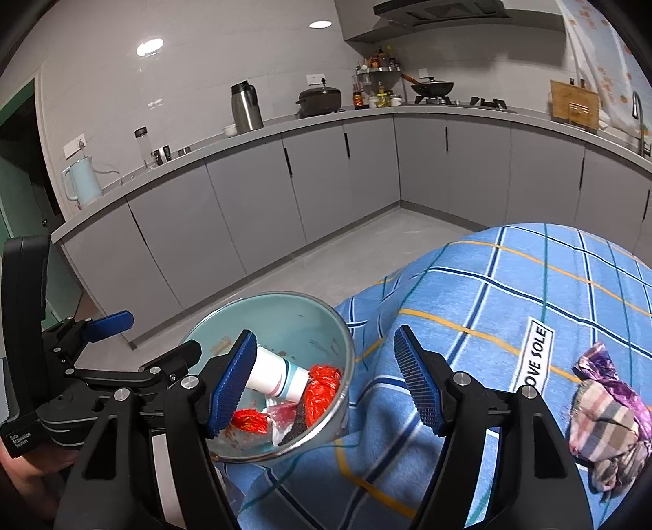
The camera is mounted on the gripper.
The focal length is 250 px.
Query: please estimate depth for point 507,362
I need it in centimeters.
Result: 16.1 cm
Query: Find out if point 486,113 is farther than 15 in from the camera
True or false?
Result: true
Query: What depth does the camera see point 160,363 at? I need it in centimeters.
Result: 12.0 cm
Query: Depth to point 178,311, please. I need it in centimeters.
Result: 114.7 cm
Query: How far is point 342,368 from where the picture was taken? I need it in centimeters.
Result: 29.8 cm
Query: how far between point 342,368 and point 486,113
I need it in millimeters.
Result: 1378 mm
